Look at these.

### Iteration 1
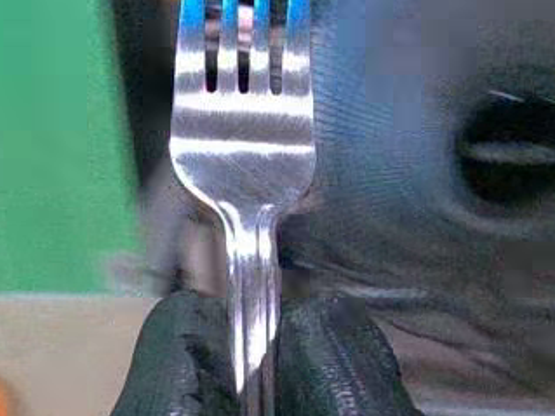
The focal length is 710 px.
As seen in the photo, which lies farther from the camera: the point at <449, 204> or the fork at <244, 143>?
The point at <449, 204>


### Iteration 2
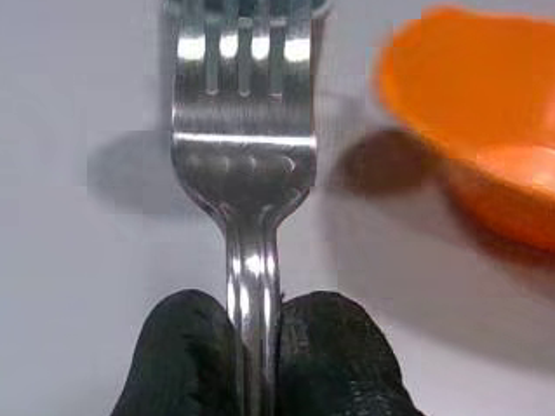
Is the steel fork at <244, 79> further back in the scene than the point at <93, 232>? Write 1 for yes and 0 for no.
0

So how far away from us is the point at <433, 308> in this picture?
268 mm

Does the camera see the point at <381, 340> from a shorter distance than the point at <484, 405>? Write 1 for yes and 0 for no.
1

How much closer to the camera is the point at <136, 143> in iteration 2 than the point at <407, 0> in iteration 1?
240 mm

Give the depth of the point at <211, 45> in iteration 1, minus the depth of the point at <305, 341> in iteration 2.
40 mm

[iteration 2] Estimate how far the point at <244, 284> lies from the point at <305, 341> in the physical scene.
26 mm

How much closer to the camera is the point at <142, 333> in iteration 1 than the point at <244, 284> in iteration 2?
22 mm

